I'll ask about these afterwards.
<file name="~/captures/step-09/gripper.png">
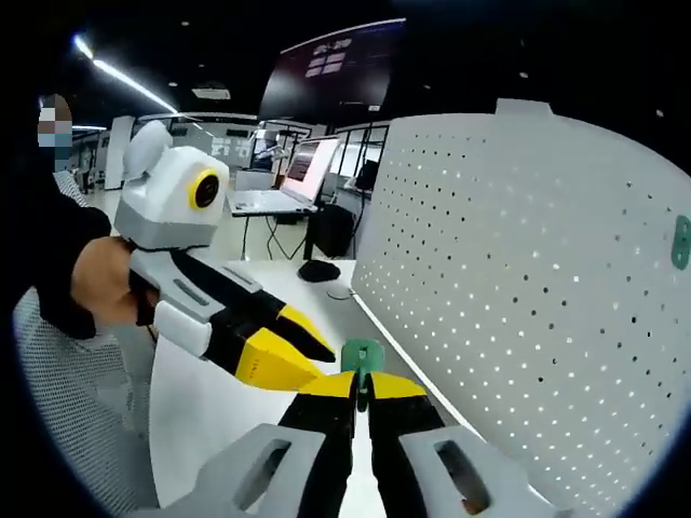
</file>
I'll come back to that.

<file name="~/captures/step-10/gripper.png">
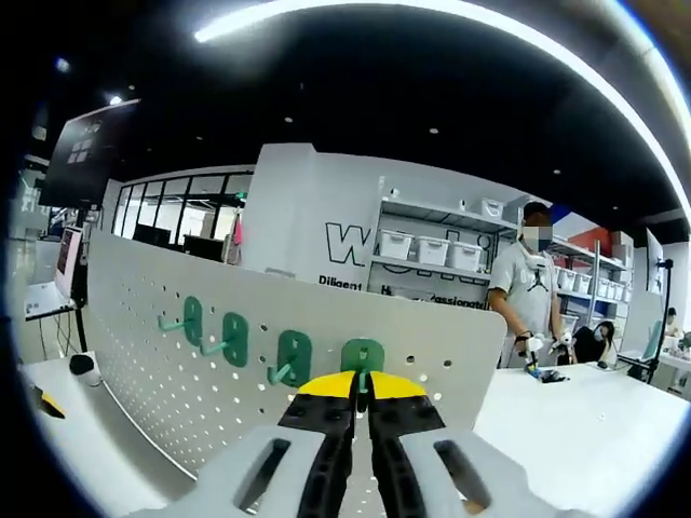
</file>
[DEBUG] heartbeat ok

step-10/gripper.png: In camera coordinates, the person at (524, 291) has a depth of 906 mm.
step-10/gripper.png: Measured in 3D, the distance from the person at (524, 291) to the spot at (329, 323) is 1137 mm.
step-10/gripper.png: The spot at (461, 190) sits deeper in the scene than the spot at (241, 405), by 2395 mm.
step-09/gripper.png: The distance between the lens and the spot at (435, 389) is 281 mm.
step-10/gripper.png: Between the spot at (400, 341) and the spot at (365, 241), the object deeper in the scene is the spot at (365, 241).
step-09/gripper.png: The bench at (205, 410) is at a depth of 172 mm.
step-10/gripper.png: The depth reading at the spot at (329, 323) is 142 mm.
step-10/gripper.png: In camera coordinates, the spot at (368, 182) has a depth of 2659 mm.
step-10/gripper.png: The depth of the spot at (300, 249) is 2655 mm.
